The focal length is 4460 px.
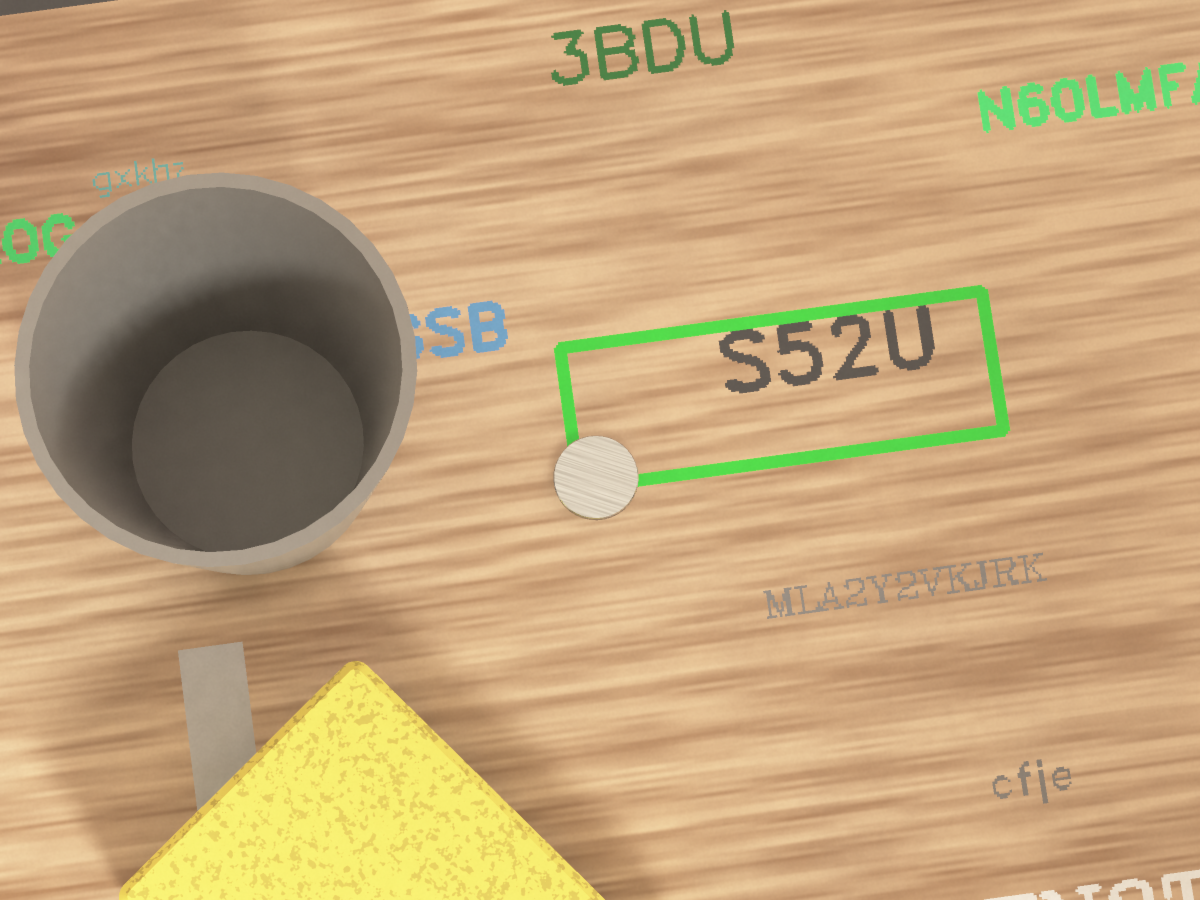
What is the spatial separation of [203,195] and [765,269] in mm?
142

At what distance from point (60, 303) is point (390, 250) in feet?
0.335

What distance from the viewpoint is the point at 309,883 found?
921 millimetres

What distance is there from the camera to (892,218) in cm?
98.7

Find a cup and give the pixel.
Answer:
(216, 372)

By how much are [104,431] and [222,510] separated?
35 mm

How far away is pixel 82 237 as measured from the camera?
90.0cm

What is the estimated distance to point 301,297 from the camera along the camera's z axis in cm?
95.1

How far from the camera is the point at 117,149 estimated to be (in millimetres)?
990

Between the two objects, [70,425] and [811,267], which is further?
[811,267]

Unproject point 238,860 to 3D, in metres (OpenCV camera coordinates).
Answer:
(-0.075, 0.085, 0.922)

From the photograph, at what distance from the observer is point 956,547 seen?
97.3cm

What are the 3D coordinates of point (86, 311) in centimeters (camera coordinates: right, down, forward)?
(-10.6, -2.9, 92.2)

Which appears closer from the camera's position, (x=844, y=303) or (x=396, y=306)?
(x=396, y=306)

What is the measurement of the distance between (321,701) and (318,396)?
8.0cm

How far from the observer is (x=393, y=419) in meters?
0.894

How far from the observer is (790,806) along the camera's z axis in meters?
0.962
